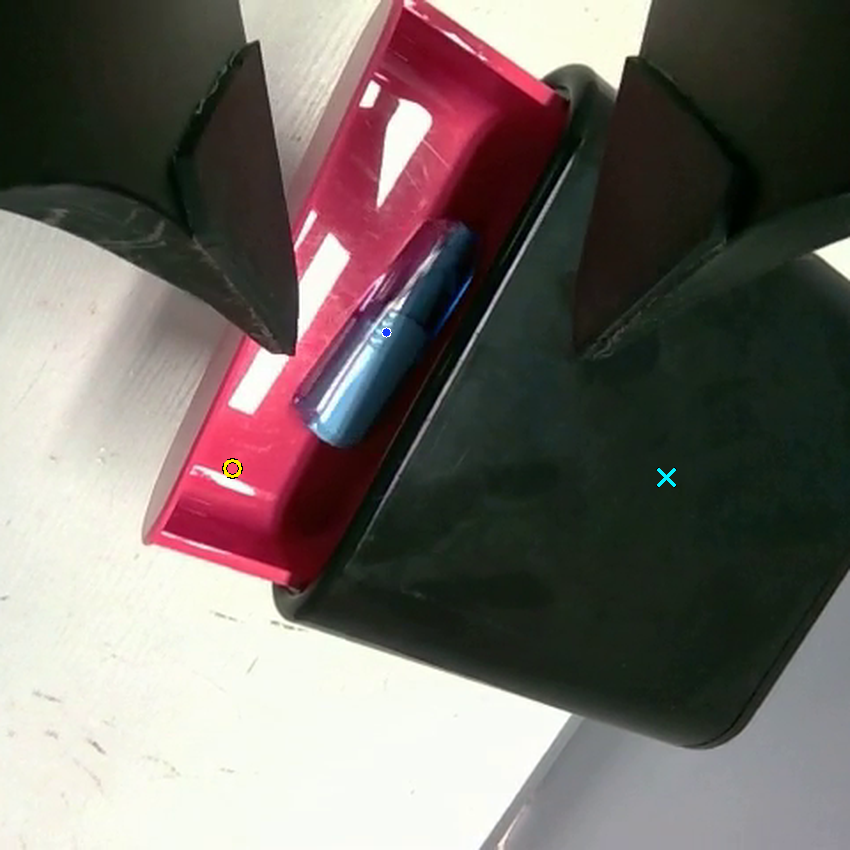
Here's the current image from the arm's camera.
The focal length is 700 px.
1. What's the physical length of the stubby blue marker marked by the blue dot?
84 mm
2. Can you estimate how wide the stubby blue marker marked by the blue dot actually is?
25 mm
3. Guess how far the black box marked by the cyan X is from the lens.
223 mm
